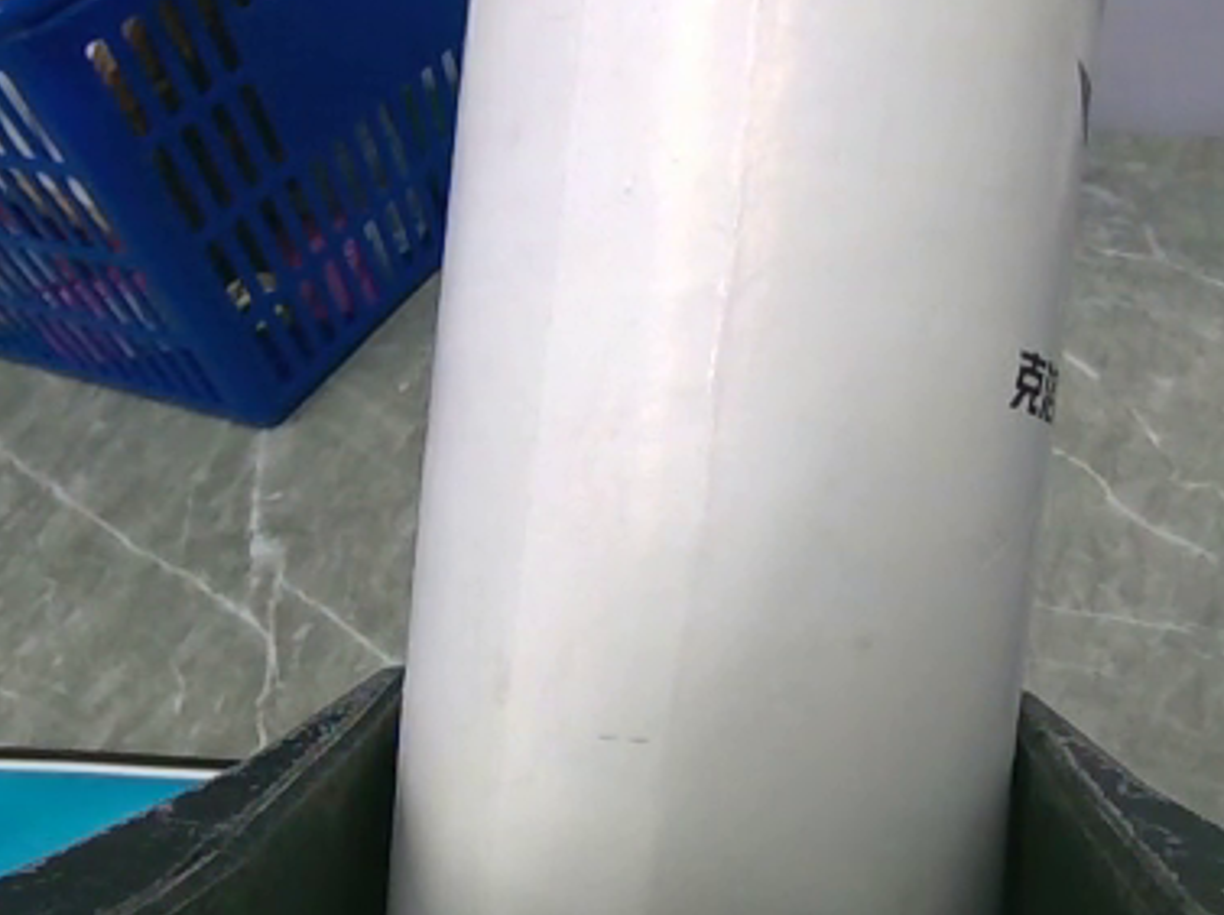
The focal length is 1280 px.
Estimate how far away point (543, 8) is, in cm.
10.7
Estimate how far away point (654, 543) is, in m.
0.100
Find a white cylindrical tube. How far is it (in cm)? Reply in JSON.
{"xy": [758, 257], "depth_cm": 10.0}
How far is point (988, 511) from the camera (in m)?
0.110
